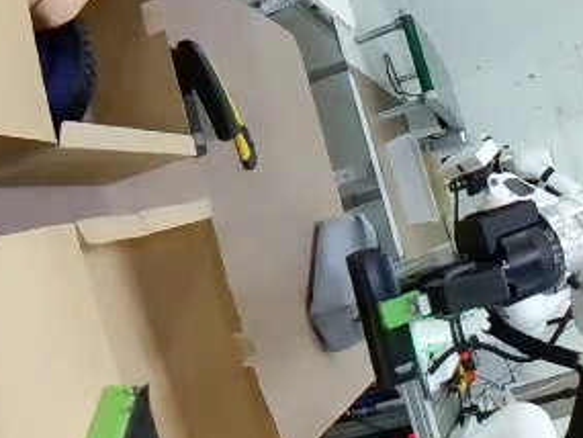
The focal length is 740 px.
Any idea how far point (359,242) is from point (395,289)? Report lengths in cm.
around 48.2 centimetres
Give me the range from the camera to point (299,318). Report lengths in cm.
around 91.5 centimetres
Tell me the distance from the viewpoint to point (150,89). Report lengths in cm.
around 58.5 centimetres
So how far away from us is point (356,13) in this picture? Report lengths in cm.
around 201.1 centimetres
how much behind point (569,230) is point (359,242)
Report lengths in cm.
around 44.6 centimetres
